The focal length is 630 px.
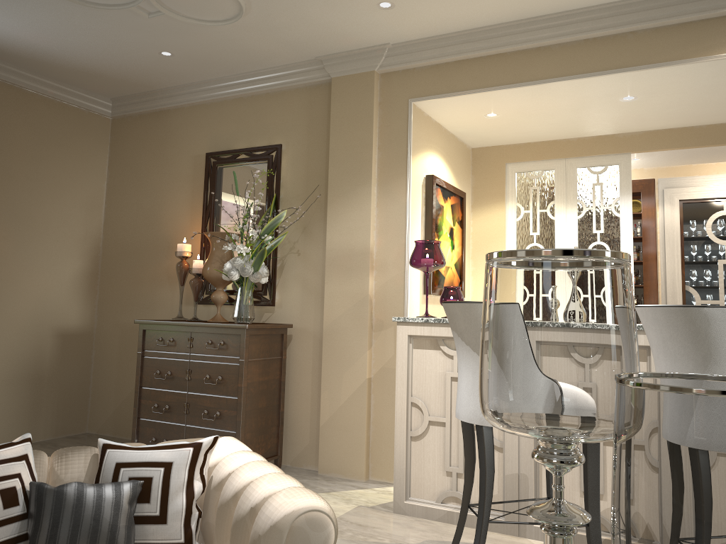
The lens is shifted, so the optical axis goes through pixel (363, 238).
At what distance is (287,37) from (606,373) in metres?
2.96

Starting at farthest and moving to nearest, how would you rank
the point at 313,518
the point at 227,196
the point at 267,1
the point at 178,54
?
the point at 227,196, the point at 178,54, the point at 267,1, the point at 313,518

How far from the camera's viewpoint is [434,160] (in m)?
3.81

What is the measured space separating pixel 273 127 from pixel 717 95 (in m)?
2.51

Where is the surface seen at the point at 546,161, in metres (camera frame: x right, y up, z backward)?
(1.23, 0.51, -4.21)

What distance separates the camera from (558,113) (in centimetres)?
365

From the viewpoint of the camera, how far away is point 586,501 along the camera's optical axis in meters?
2.06

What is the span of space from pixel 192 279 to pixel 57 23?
1582 mm

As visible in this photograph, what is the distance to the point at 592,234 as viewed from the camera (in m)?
4.03

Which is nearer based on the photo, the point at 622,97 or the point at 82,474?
the point at 82,474

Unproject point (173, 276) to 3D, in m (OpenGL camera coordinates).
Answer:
(-1.26, -0.25, -4.18)

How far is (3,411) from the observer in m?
3.86

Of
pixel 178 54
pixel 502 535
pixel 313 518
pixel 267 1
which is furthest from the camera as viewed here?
pixel 178 54

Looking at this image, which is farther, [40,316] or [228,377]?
[40,316]

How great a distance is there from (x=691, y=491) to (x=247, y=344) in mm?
2791

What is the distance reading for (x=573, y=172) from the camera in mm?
4121

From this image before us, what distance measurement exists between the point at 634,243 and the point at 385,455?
10.8 ft

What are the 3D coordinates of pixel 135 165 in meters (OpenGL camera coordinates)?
(-1.62, 0.52, -4.47)

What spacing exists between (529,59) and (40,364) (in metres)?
3.53

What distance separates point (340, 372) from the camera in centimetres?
345

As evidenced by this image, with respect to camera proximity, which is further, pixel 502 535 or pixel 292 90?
pixel 292 90

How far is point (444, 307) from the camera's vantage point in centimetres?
223

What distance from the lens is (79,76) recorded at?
4.14 metres
